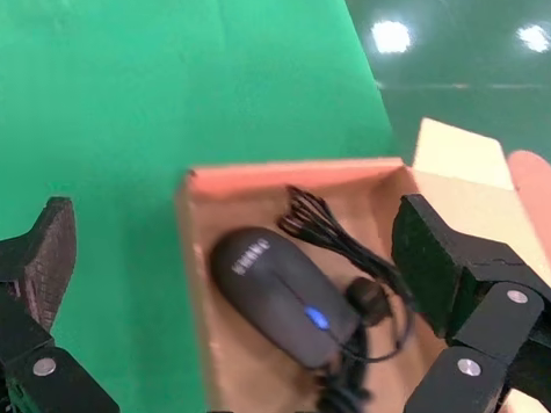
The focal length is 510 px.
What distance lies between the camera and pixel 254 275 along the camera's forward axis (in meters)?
0.333

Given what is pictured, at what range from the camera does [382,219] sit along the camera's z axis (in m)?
0.430

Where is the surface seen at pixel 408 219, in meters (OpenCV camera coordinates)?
(0.036, 0.004, 0.146)

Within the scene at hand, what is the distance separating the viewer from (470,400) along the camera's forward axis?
8.0cm

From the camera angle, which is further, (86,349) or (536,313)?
(86,349)

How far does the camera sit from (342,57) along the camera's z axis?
524mm

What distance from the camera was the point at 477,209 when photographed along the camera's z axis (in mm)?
468

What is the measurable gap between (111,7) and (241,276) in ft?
0.919

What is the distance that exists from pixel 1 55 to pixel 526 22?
1.949 m

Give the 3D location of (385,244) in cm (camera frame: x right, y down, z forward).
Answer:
(8.6, 3.0, 42.3)

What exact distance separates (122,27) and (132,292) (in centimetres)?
24.4

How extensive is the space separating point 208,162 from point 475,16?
1.679m

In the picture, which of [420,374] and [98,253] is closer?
[98,253]

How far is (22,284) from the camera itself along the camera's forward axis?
0.102m

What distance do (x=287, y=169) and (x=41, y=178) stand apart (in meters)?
0.177

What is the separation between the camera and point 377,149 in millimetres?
483

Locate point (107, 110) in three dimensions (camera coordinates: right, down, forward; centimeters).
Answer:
(-13.6, -7.7, 39.1)

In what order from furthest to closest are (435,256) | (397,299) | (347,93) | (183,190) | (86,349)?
(347,93) > (397,299) > (183,190) > (86,349) > (435,256)

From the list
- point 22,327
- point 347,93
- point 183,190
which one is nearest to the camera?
point 22,327

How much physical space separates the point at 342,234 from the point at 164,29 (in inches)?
9.63

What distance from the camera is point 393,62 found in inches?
60.33

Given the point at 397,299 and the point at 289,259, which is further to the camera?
the point at 397,299

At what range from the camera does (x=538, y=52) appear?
1835 mm
